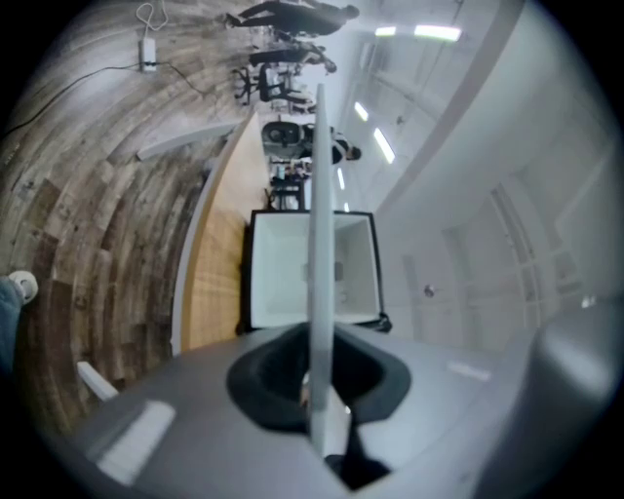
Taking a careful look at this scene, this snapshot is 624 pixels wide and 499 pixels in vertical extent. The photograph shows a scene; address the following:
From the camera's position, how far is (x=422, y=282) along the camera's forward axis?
8.718 feet

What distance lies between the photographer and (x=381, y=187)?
3.050m

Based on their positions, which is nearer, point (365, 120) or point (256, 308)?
point (256, 308)

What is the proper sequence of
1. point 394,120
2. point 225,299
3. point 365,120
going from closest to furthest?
point 225,299 < point 394,120 < point 365,120

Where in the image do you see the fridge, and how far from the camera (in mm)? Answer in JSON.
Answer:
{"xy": [284, 273], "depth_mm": 634}

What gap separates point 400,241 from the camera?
2.631m

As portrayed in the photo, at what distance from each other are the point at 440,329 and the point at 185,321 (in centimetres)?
356.6

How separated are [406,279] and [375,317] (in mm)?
3427

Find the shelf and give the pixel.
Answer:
[319,244]

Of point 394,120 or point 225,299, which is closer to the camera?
point 225,299

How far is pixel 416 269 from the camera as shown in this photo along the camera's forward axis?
2825mm

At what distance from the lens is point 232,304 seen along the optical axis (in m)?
0.365

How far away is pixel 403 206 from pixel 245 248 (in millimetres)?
1921

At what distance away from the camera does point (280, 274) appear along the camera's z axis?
631 millimetres

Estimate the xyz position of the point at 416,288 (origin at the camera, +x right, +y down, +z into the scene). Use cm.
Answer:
(231.3, 91.1, 280.8)

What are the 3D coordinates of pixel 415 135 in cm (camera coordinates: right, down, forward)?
(185.3, -201.9, 193.0)

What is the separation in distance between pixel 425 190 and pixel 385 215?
632 millimetres

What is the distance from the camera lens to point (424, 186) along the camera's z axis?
4.360ft

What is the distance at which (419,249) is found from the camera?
2762mm
